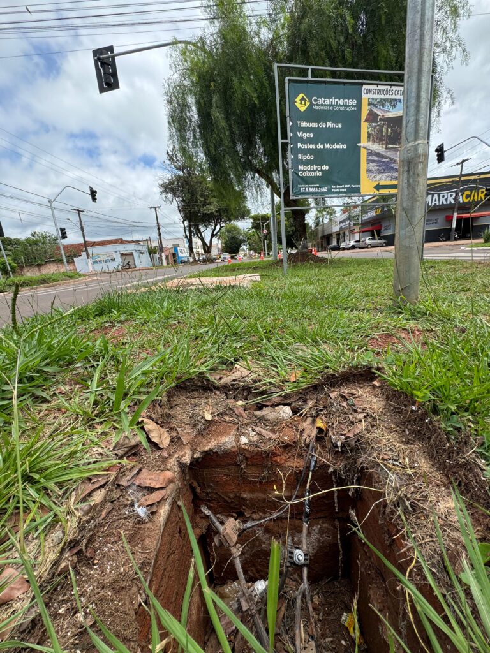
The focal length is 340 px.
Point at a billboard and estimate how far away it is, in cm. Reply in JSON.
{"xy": [344, 136], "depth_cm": 367.9}
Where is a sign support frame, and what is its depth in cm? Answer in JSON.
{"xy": [286, 140], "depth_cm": 360.0}
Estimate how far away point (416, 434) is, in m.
1.20
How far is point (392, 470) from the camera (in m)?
1.14
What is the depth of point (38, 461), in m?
1.11
